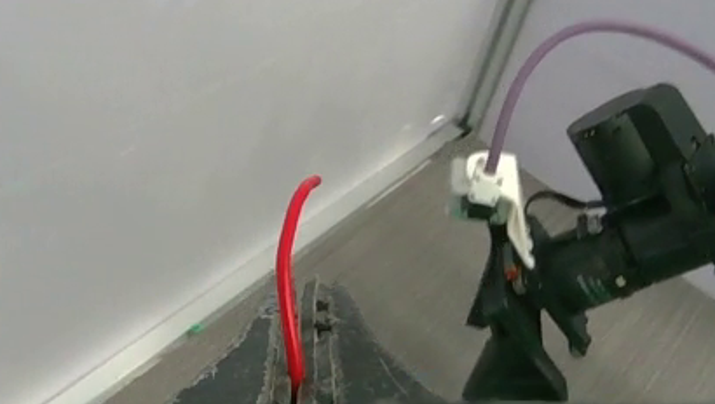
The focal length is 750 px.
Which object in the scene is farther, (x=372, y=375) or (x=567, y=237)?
(x=567, y=237)

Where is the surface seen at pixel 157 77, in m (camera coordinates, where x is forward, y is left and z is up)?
(0.486, 0.131, 0.081)

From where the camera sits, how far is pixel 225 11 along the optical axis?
501mm

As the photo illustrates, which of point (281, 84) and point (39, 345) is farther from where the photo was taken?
point (281, 84)

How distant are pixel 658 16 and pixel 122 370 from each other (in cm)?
61.8

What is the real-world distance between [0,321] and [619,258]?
16.28 inches

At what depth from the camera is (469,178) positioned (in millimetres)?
493

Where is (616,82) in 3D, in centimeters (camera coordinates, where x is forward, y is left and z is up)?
(83.4, -28.2, 13.0)

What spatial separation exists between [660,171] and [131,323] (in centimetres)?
43.8

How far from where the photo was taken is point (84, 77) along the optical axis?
1.429ft

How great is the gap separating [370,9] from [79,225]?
0.303 meters

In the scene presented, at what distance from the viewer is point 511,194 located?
497 mm

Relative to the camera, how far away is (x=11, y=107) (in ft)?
1.333

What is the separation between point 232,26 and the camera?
20.35 inches

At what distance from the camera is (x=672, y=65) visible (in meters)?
0.787

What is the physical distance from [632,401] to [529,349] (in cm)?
27.1

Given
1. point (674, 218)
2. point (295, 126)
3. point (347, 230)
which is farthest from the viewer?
point (347, 230)

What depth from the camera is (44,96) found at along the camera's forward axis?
0.421 metres

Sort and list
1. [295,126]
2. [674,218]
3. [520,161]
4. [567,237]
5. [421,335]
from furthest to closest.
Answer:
[520,161]
[421,335]
[295,126]
[567,237]
[674,218]

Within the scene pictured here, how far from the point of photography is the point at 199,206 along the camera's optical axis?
618mm

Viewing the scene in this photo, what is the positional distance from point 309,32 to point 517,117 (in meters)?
0.418

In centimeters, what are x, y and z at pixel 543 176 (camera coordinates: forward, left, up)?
(95.1, -23.0, 3.2)

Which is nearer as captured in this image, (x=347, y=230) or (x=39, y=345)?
(x=39, y=345)
